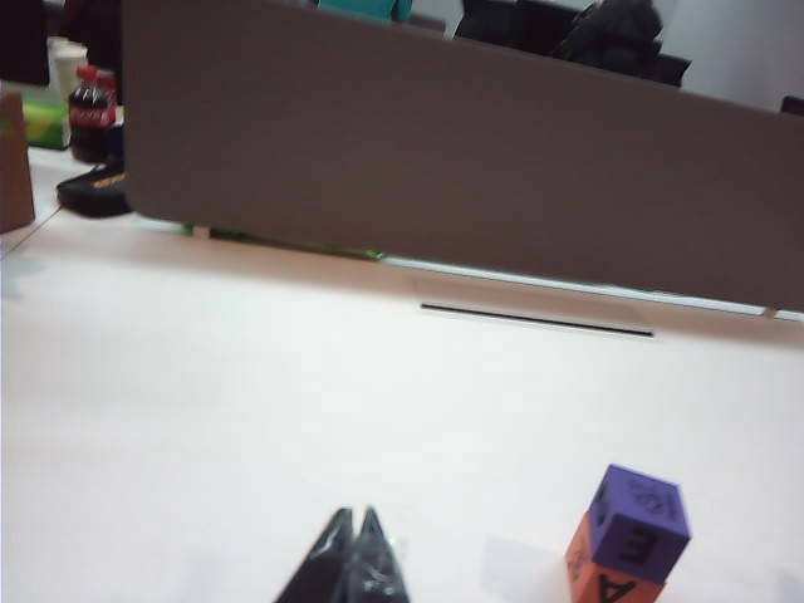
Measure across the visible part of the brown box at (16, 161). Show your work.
Real size ≈ 16.9 cm
Endpoints: (16, 93), (16, 228)
Apparent size = 228 − 93 = 135 px
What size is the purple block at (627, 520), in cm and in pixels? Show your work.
Real size ≈ 6.9 cm
Endpoints: (589, 508), (687, 540)
Apparent size = √((687 − 589)² + (540 − 508)²) = 103 px
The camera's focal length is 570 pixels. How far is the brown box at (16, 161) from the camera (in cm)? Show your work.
Distance from the camera = focal length × real size / apparent size = 570 × 16.9 / 135 = 71.4 cm
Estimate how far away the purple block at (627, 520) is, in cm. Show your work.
Distance from the camera = focal length × real size / apparent size = 570 × 6.9 / 103 = 38.2 cm
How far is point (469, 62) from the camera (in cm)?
75.4
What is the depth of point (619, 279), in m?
0.949
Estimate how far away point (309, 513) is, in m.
0.445
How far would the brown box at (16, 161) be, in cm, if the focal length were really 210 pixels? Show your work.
Distance from the camera = focal length × real size / apparent size = 210 × 16.9 / 135 = 26.3 cm
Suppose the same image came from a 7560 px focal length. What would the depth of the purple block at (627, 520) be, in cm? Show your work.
Distance from the camera = focal length × real size / apparent size = 7560 × 6.9 / 103 = 506.4 cm
